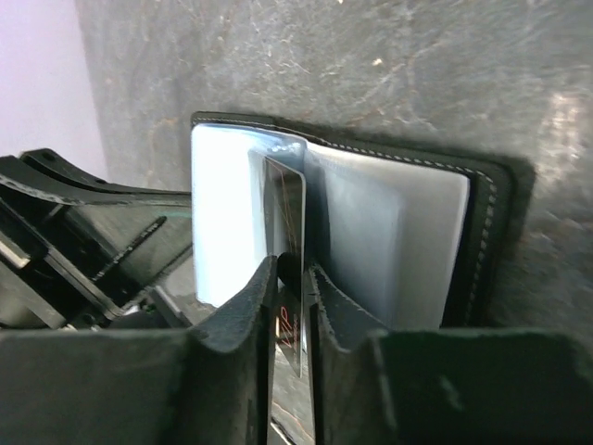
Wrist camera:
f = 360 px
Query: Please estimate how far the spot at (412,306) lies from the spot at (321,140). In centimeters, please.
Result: About 6.7 cm.
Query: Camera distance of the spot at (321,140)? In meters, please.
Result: Roughly 0.136 m.
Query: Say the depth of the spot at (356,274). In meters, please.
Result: Approximately 0.125 m.
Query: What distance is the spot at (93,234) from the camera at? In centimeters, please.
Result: That's 19.2 cm.
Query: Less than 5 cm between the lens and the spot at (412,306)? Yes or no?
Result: No.
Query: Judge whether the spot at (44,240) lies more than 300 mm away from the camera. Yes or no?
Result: No.
